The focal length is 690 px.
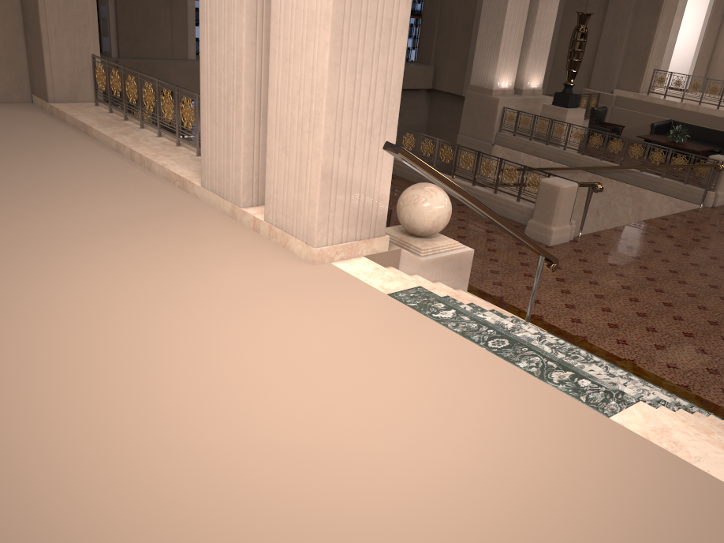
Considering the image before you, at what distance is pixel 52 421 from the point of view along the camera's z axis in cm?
313

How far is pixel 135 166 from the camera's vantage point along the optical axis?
23.9ft

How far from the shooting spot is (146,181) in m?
6.84

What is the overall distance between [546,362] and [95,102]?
24.4ft

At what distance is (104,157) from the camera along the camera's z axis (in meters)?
7.49

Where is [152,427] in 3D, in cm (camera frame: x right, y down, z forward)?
(-96, 72, 316)

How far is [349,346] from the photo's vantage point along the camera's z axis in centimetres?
408

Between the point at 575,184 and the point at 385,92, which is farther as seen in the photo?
the point at 575,184

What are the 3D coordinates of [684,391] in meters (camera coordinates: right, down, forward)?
(2.83, 1.05, 5.96)

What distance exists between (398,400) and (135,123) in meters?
6.28

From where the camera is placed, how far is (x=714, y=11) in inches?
803

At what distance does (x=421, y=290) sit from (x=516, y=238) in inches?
50.7

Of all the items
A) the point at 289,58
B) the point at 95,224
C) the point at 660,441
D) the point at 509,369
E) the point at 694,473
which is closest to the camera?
the point at 694,473

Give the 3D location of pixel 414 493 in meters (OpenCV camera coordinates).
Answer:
(0.22, 0.95, 2.89)

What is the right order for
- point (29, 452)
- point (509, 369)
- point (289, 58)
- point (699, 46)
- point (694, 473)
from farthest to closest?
point (699, 46) → point (289, 58) → point (509, 369) → point (694, 473) → point (29, 452)

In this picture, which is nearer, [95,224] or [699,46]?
[95,224]

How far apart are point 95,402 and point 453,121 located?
21.5 meters

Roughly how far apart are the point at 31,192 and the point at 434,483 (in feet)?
15.7

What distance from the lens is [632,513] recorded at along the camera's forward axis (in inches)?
114

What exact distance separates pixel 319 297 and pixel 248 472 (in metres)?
1.91

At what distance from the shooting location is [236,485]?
9.29 ft

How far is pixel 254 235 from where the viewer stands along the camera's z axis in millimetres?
5712

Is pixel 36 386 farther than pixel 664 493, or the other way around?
pixel 36 386
